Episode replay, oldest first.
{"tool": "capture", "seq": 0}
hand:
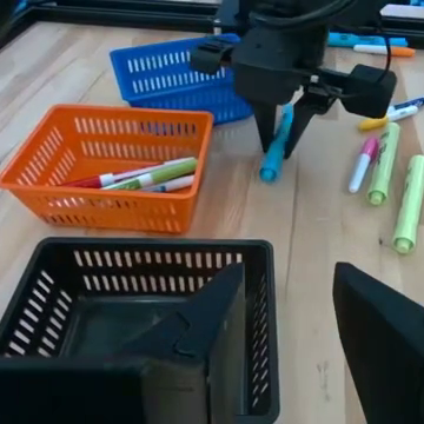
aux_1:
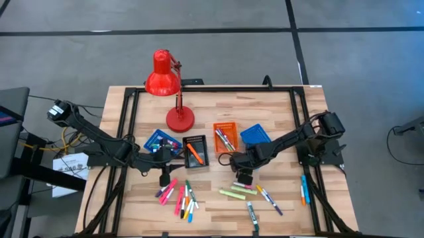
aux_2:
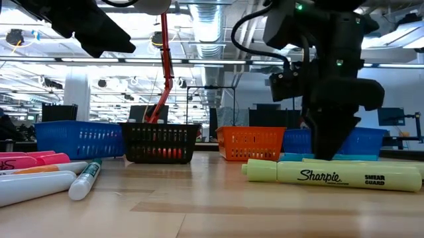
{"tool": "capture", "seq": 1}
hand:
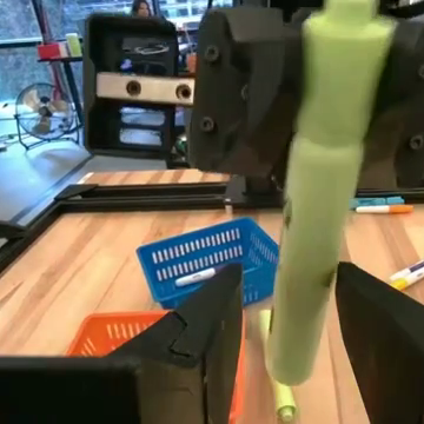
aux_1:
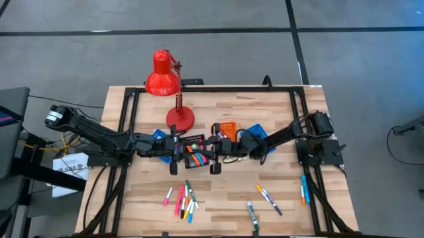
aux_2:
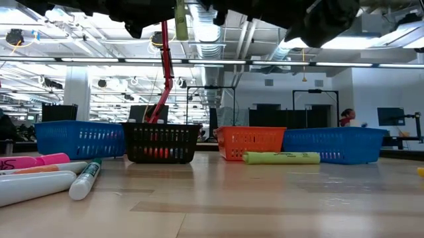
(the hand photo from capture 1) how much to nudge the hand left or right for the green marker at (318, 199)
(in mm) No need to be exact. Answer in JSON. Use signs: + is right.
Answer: {"right_mm": 6}
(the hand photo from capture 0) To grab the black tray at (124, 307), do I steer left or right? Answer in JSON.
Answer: {"value": "left"}
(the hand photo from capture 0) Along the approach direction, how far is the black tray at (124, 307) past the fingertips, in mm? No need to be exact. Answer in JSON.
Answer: {"value_mm": 140}
